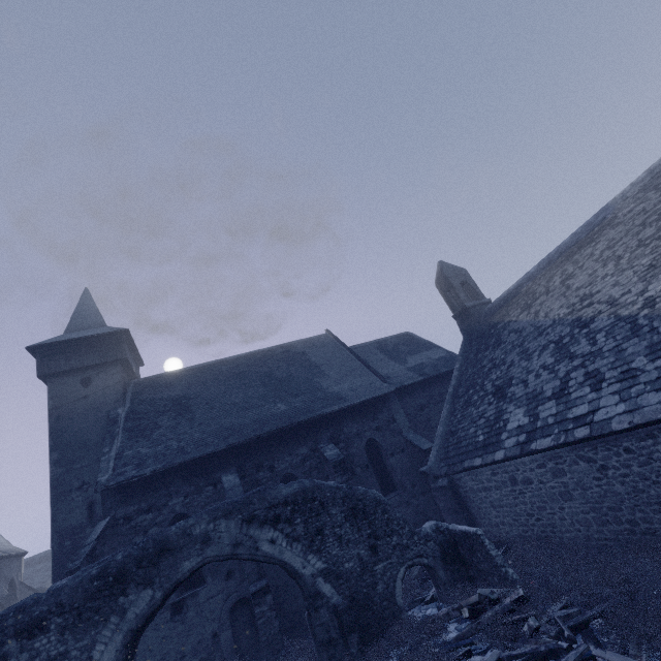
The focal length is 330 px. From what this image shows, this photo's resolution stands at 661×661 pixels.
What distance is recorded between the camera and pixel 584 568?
767cm

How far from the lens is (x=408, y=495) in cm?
1520

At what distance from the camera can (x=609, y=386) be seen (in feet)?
26.9

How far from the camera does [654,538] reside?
24.5 feet

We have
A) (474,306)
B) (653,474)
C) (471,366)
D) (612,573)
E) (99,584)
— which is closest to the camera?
(612,573)

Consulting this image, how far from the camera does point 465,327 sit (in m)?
18.4

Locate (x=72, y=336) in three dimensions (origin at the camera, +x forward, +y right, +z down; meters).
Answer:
(17.41, -13.57, 0.30)

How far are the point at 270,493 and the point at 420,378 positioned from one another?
36.9ft

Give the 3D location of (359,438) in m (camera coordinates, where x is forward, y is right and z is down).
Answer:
(15.99, 1.42, 5.22)

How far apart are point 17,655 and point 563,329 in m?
16.8

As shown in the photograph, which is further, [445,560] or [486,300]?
[486,300]

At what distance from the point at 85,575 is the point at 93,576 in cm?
21

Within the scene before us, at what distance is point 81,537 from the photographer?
530 inches

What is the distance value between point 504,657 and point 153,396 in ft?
55.9

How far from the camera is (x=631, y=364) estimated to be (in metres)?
7.96

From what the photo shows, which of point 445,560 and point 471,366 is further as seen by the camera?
point 471,366

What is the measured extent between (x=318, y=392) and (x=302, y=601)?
8512 mm

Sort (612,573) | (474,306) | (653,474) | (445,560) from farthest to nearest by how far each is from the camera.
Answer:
(474,306) > (445,560) > (653,474) > (612,573)

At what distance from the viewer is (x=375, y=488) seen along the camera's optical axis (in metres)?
15.0

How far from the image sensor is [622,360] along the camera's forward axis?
27.0ft

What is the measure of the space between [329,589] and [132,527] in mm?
7908

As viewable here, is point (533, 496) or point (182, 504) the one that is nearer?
point (533, 496)

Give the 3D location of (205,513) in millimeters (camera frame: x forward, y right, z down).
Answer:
(9297, -3530, 5157)
